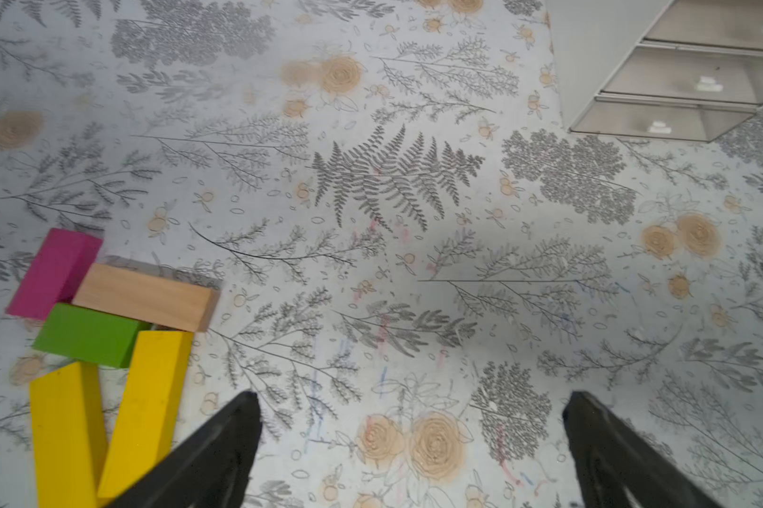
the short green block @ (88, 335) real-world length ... 2.6in
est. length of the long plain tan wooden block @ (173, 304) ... 3.8in
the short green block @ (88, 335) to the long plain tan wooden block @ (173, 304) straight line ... 2.2in
